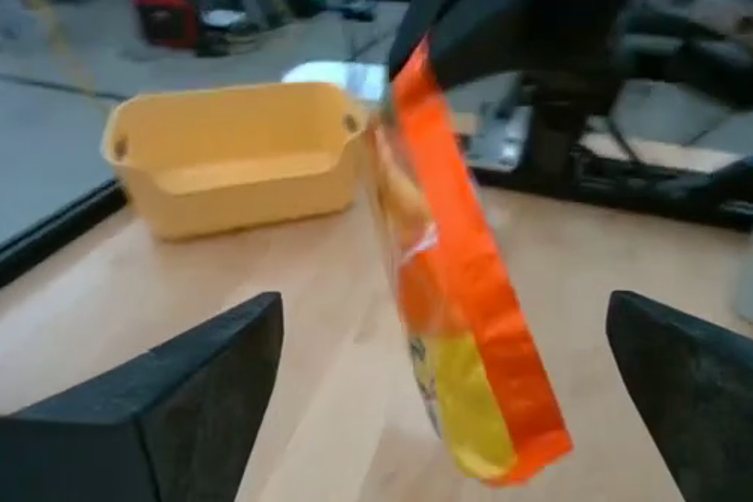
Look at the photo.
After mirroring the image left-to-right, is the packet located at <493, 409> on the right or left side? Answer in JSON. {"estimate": "left"}
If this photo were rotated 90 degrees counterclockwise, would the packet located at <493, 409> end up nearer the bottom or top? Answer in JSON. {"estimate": "top"}
